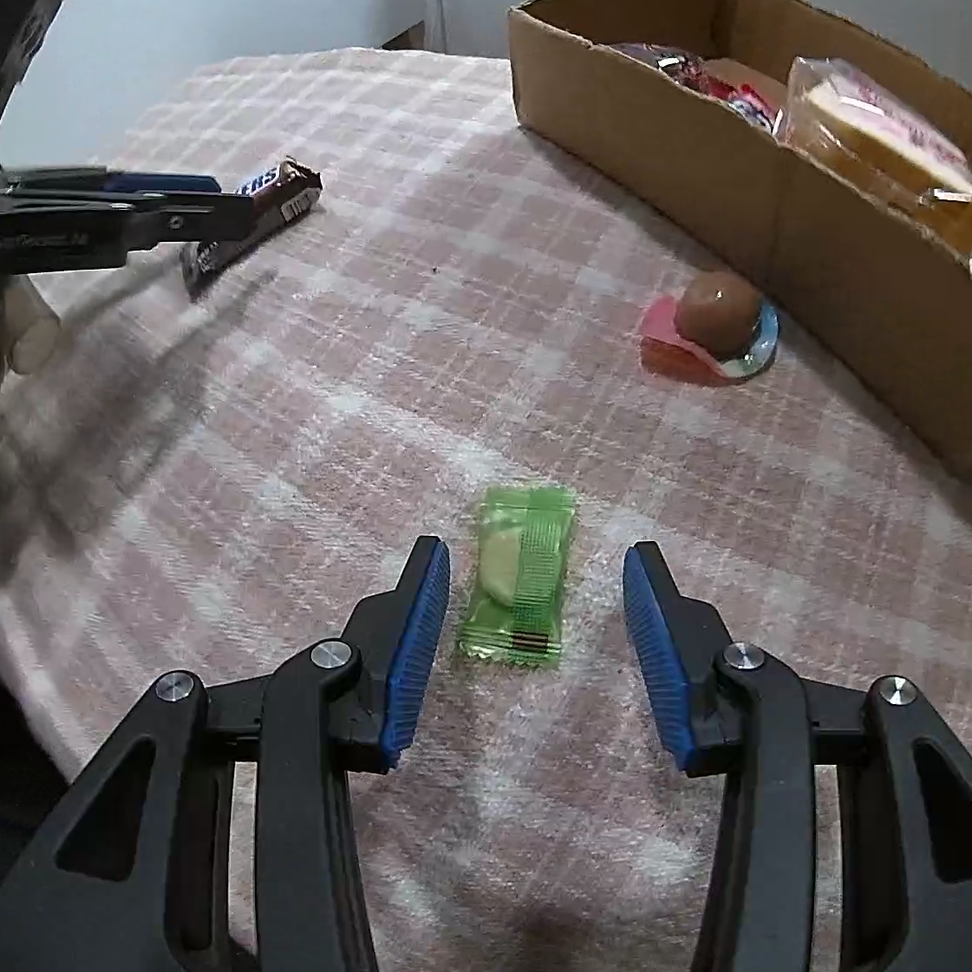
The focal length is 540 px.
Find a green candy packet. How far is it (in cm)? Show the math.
Location: (520, 577)
Edges: (474, 569), (564, 578)
Size in the image = sqrt((564 - 474)^2 + (578 - 569)^2) = 90 px
Actual size: about 2.3 cm
Distance = focal length * actual size / size in the image = 540 * 2.3 / 90 = 13.8 cm
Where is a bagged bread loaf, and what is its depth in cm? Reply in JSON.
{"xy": [884, 148], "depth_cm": 13.3}
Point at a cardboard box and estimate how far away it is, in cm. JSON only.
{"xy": [789, 209], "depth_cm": 13.8}
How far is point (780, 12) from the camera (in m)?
0.215
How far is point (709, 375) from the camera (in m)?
0.162
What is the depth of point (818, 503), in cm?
13.9
